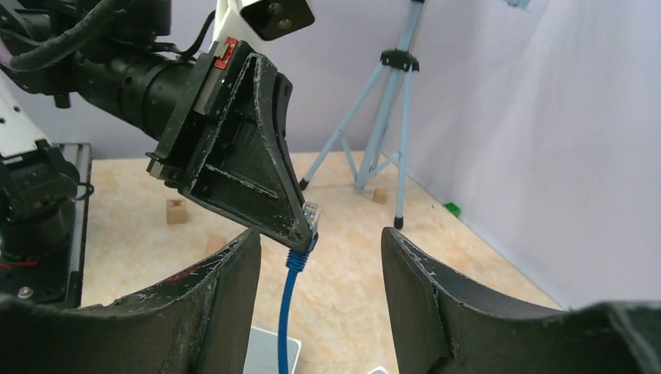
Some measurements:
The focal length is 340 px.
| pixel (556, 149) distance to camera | 61.4 cm |
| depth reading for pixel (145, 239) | 51.0 cm |
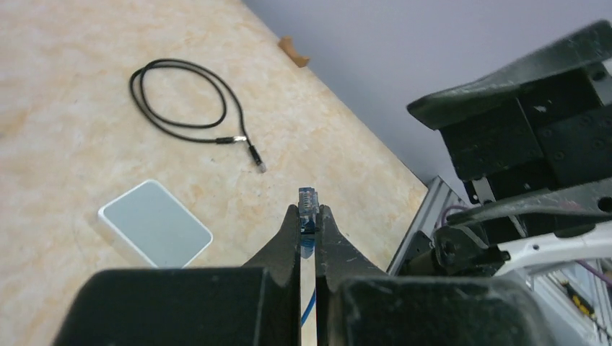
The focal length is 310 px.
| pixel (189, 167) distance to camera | 41.9 cm |
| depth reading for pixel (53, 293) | 27.7 cm |
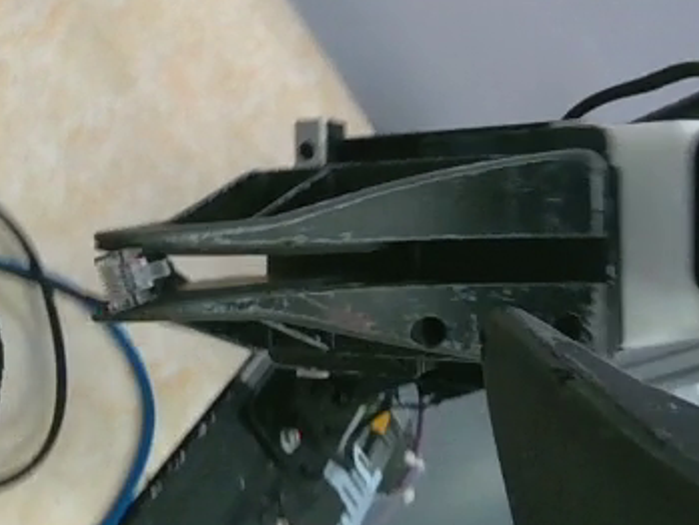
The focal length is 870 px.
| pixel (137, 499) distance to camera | 45.0 cm |
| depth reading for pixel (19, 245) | 44.5 cm |
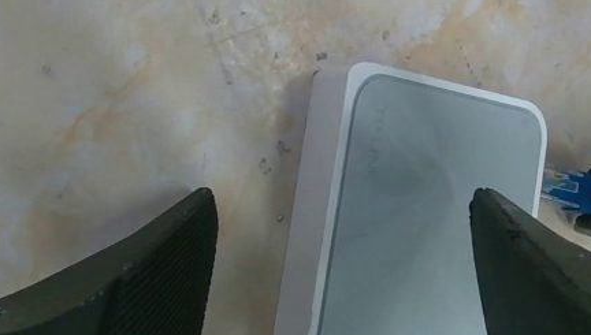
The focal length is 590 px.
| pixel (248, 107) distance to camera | 16.0 cm |
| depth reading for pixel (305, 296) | 15.2 cm |
